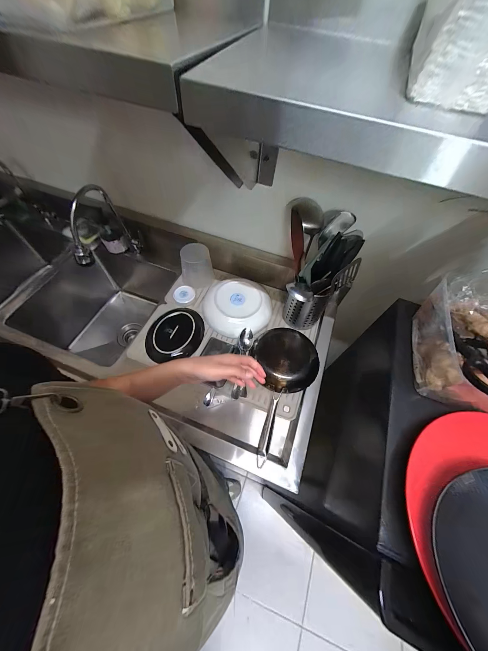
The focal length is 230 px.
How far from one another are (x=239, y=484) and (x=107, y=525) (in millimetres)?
1249

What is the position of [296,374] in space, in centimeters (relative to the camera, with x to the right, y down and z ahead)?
(14.2, 13.3, 61.6)

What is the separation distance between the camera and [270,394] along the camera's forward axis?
644mm

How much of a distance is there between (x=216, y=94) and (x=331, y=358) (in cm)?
78.4

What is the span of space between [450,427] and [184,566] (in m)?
0.366

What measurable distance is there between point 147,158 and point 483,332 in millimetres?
784

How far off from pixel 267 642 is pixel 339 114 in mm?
1649

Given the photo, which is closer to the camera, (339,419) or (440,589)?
(440,589)

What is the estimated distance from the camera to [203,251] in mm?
749

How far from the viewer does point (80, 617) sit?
0.137 meters

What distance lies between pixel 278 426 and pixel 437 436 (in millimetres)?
350

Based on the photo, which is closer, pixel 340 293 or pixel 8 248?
pixel 340 293

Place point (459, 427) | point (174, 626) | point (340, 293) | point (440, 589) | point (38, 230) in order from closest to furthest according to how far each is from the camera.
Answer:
point (174, 626) < point (440, 589) < point (459, 427) < point (340, 293) < point (38, 230)

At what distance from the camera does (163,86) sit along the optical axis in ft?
0.817

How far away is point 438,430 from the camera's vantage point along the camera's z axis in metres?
0.317

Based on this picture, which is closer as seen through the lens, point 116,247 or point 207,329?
point 207,329

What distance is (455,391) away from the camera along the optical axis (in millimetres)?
330

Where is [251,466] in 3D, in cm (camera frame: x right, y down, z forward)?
(1.8, 32.9, 53.7)

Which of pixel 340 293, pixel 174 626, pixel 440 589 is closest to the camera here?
pixel 174 626

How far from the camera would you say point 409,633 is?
229 mm

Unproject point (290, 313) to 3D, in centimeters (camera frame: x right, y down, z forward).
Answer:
(14.4, -3.7, 70.8)

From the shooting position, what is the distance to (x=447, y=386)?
333 mm

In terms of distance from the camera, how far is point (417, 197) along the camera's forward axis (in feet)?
1.563
